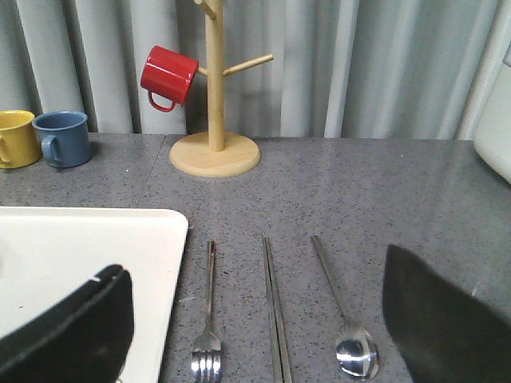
forward end effector travel left to the metal fork at 206,354: 6.6 inches
the metal fork at 206,354 left/right of gripper: Left
the spoon vertical displacement from end effector boresight, wrist camera: 7.4 inches down
the metal fork at 206,354 up/down from approach axis (gripper frame): 7.3 inches down
end effector lateral offset to the spoon: 3.4 inches to the right
the spoon depth value: 13.4 inches
